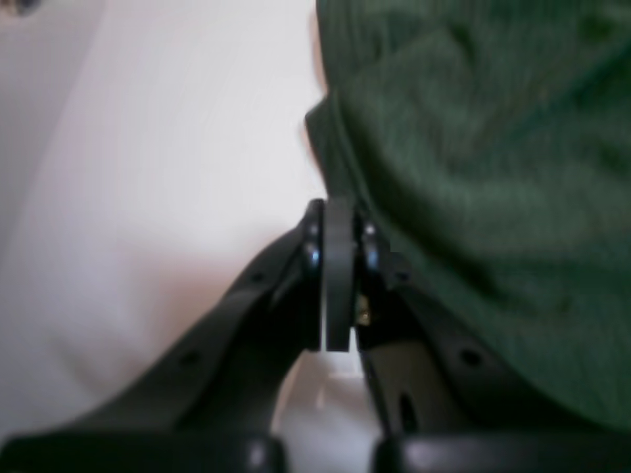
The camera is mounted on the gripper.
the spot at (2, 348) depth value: 12.5 in
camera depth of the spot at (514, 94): 6.0 in
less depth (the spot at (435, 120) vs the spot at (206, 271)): the spot at (435, 120)
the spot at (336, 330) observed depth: 4.1 in
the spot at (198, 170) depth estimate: 9.4 in
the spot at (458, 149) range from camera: 6.2 in
